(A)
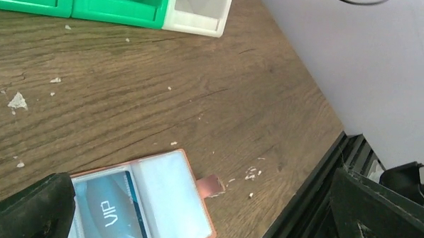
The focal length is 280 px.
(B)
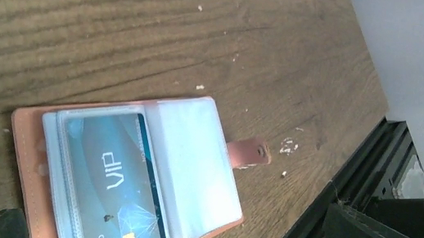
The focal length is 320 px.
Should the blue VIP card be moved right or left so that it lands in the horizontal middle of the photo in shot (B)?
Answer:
Right.
